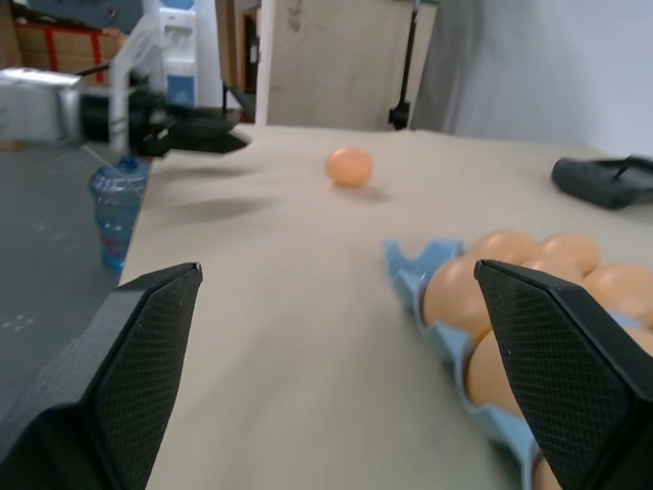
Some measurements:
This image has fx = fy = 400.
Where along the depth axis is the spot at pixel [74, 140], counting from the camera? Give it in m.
It's 0.329 metres away.
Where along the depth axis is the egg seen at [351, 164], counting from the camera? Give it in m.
It's 0.414 metres away.
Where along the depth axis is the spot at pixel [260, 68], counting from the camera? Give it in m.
It's 1.100 metres away.
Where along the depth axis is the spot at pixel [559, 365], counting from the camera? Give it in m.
It's 0.070 metres away.
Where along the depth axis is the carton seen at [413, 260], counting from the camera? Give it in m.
It's 0.264 metres away.
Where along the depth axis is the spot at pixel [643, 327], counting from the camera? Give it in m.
It's 0.209 metres away.
